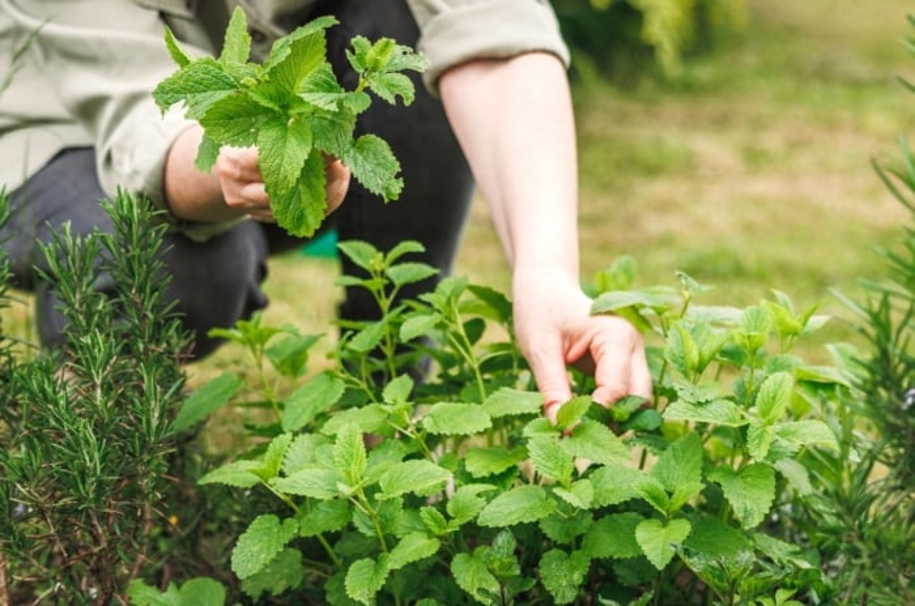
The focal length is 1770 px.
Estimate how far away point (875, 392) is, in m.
1.109
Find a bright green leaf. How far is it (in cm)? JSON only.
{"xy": [707, 413], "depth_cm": 130.7}
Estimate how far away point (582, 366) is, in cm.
153.6
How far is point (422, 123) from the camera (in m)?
1.950
